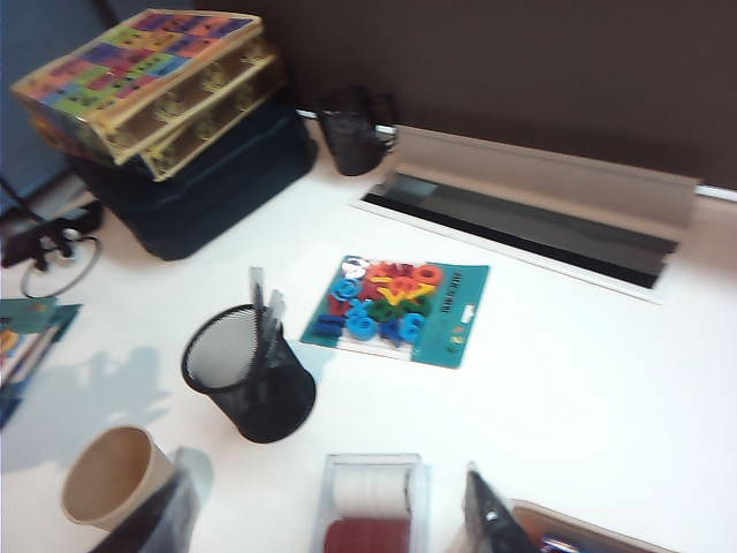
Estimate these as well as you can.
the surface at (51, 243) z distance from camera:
799 mm
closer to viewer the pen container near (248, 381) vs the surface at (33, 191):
the pen container near (248, 381)
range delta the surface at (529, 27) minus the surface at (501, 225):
-82 mm
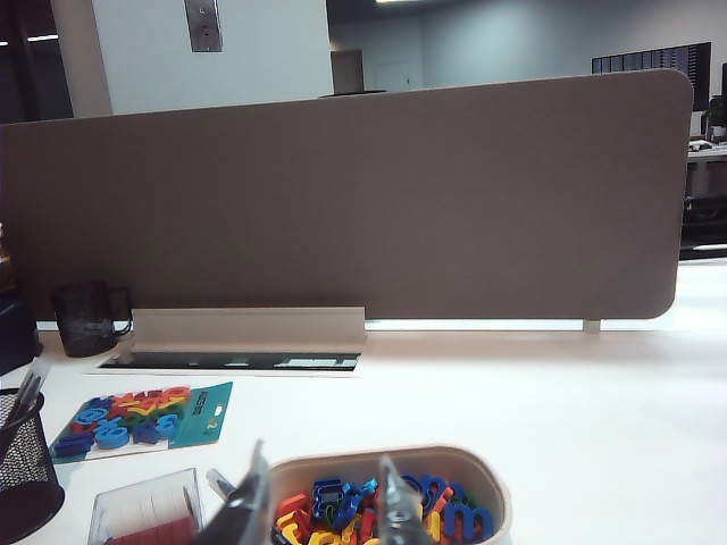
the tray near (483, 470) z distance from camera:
391 mm
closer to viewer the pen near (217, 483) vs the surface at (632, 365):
the pen near (217, 483)
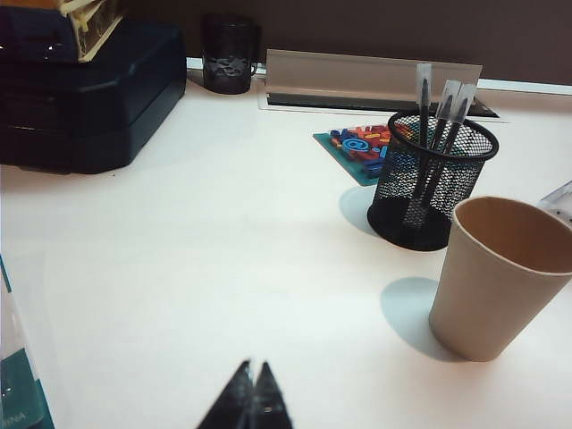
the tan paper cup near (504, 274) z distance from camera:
223 mm
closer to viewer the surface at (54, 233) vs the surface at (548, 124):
the surface at (54, 233)
